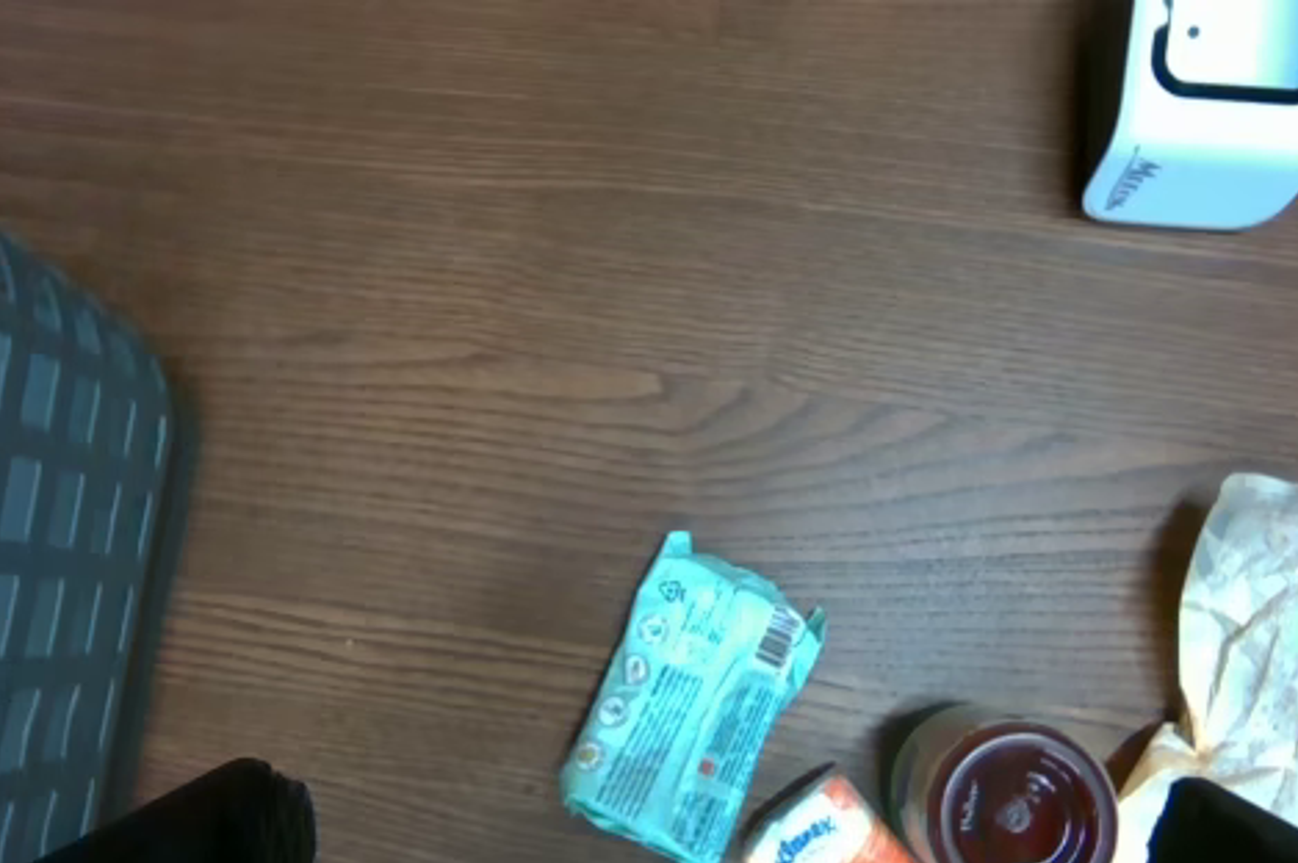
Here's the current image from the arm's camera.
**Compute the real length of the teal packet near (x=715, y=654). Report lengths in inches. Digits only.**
4.5

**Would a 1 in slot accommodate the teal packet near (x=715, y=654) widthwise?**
No

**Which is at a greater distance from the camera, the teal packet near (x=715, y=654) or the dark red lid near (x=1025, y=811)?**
teal packet

